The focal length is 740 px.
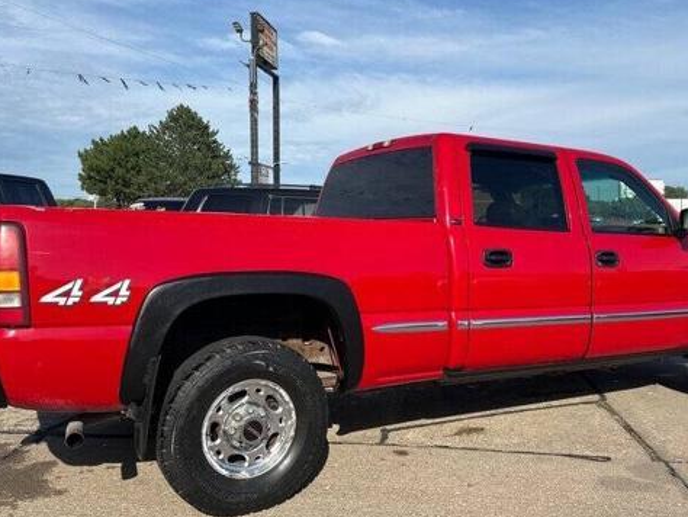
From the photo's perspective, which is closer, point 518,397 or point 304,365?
point 304,365

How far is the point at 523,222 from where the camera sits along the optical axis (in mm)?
4689

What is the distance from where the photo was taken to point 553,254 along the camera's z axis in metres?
4.66

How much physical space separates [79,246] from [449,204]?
2091mm

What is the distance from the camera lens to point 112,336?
11.4ft

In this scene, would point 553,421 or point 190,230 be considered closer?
point 190,230

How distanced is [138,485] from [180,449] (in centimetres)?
75

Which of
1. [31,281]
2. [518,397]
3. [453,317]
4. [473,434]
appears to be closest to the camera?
[31,281]

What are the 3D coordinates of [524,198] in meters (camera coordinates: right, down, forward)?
(1.19, -0.40, 4.78)

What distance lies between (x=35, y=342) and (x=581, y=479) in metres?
3.01

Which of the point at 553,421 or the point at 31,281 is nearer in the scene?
the point at 31,281

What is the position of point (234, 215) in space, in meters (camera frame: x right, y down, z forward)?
(-0.56, -0.22, 3.81)

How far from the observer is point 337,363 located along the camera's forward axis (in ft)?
14.0

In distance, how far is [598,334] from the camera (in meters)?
4.90

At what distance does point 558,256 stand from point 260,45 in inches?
959

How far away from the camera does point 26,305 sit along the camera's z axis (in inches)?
132

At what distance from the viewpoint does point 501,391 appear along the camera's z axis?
619cm

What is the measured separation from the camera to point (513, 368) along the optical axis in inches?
182

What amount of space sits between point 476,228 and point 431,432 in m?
1.58

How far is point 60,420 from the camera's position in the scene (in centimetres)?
540

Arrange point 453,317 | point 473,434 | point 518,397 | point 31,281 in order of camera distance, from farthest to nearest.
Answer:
1. point 518,397
2. point 473,434
3. point 453,317
4. point 31,281

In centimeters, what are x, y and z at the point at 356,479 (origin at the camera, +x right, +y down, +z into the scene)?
(7, 127, 428)

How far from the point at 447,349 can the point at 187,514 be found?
165 cm
